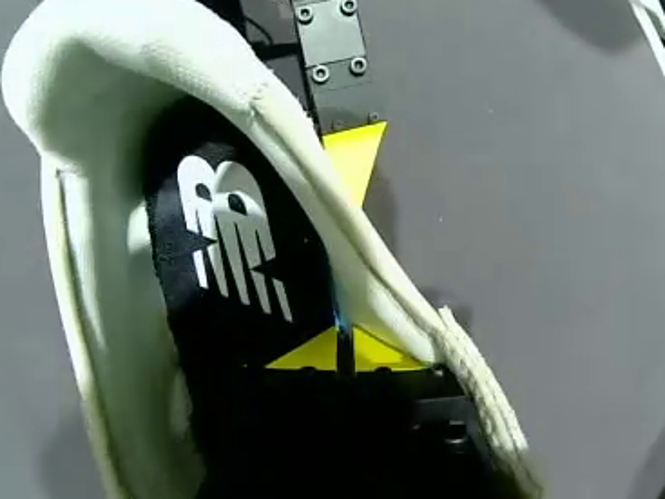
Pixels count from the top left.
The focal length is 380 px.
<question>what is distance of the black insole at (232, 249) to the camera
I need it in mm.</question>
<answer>117 mm.</answer>
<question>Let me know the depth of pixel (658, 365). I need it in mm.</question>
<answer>I'd estimate 198 mm.</answer>
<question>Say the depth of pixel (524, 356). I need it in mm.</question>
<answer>The depth is 181 mm.</answer>
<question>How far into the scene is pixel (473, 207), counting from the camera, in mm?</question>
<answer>Maybe 177 mm.</answer>
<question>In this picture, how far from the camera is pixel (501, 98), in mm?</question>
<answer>The depth is 180 mm.</answer>
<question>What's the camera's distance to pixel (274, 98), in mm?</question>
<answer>67 mm, roughly.</answer>
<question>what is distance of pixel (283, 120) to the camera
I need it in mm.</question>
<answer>Estimated at 69 mm.</answer>
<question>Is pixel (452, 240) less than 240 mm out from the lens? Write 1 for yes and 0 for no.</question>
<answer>1</answer>
